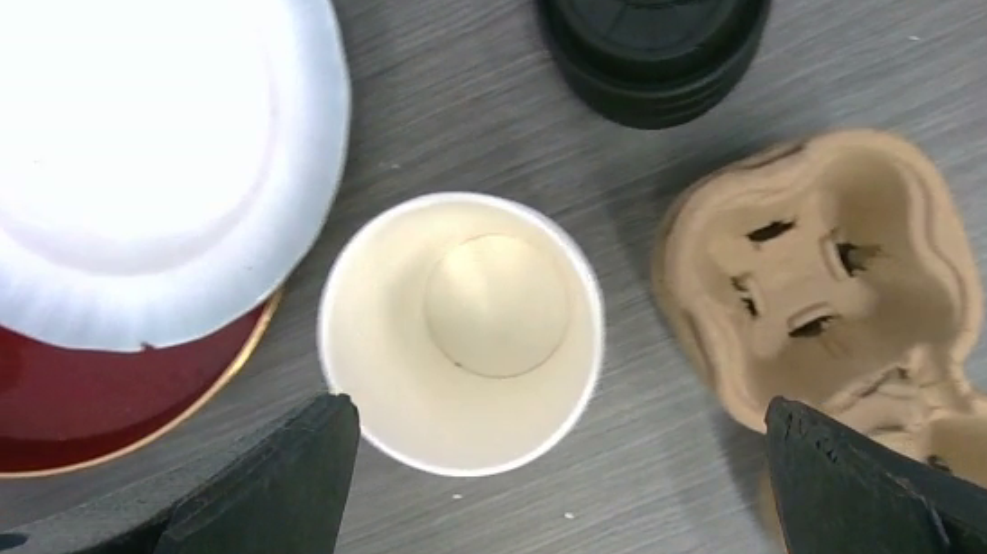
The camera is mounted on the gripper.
(1) In the camera image, if the gripper moves a little to the right, is it moving toward or away from the cup near (462, 325)?
Solution: away from
(2) If the left and right halves of the photo were swapped, would the part of the white plate near (174, 74) end up in the left half?
Solution: no
(3) If the robot shifts sideways to the camera's left, does it go away from or toward the white plate near (174, 74)?
Solution: toward
